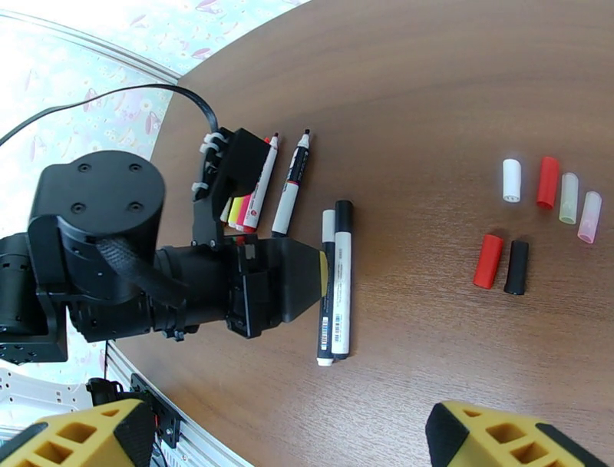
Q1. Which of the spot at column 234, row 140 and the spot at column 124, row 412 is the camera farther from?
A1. The spot at column 234, row 140.

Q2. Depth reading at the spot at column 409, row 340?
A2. Approximately 0.247 metres.

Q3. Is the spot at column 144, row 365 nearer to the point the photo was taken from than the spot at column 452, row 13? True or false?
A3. False.

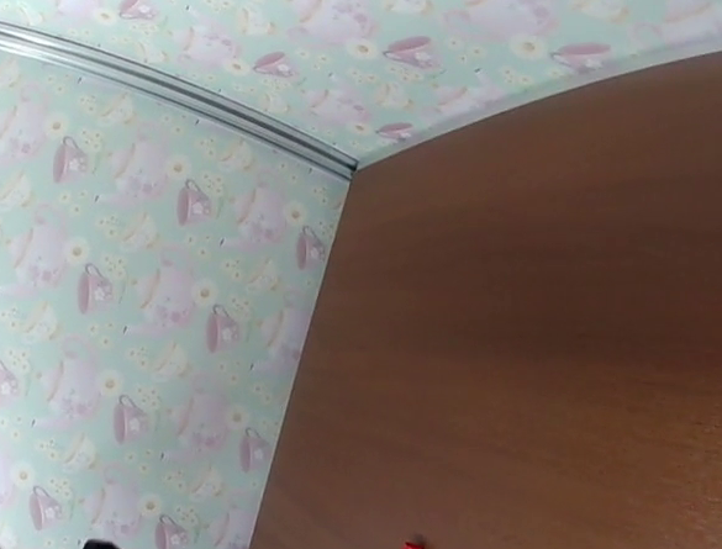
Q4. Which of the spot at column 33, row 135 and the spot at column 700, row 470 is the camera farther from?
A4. The spot at column 33, row 135.

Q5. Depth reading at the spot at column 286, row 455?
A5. Approximately 0.660 metres.

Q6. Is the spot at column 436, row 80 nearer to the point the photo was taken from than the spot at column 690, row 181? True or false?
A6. False.

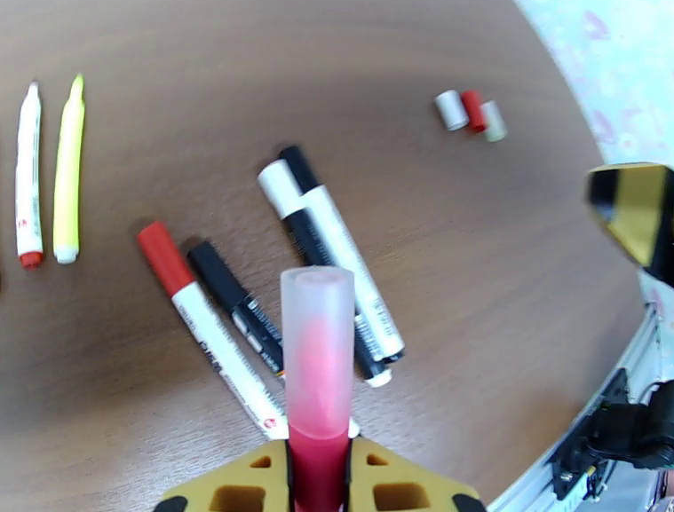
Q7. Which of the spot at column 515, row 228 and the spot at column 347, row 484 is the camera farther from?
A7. The spot at column 515, row 228.

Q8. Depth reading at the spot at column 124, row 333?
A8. Approximately 0.171 metres.

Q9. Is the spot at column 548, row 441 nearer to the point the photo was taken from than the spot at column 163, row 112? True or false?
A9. False.

